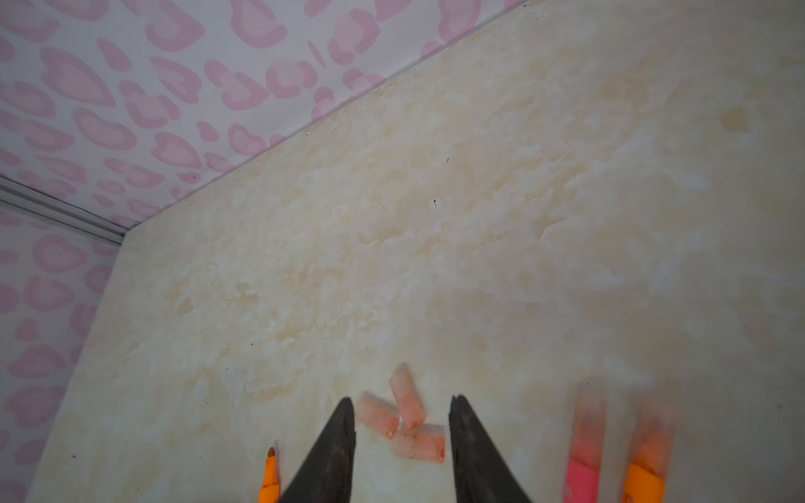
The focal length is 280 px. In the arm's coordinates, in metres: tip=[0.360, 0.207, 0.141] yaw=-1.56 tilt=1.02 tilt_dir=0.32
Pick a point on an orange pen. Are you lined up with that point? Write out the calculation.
Orange pen: at (652, 442)
Spot straight below the gripper: (481, 409)
Error right in the image ≈ 0.092 m
Error up in the image ≈ -0.015 m
Image right, in the arm's axes = (cos(yaw), sin(yaw)) = (cos(-1.56), sin(-1.56)) = (0.011, -1.000)
Image up, in the arm's axes = (-sin(yaw), cos(yaw)) = (1.000, 0.011)
Move = error right × image right + error up × image up = 0.092 × (0.011, -1.000) + (-0.015) × (1.000, 0.011) = (-0.014, -0.092) m
Goal = tip + move = (0.360, 0.207) + (-0.014, -0.092) = (0.346, 0.115) m
Length of the move = √((-0.014)² + (-0.092)²) = 0.093 m
Lined up (within 0.02 m)? 0.093 ≥ 0.02, so no
